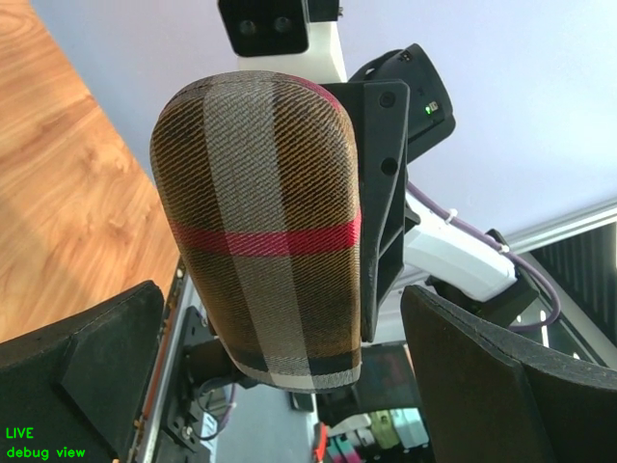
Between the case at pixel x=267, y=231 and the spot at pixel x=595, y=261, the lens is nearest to the case at pixel x=267, y=231.
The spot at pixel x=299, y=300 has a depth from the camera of 13.9cm.
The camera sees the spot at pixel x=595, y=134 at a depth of 74.7cm.
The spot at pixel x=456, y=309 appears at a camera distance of 11.5cm.
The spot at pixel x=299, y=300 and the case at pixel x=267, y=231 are 3.1cm apart.
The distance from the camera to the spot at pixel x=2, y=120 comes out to 38.6cm.
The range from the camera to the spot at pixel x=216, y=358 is 51.6cm.
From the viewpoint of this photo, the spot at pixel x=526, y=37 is 64.8cm away.
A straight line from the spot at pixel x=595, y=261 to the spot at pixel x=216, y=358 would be 405.5cm long.
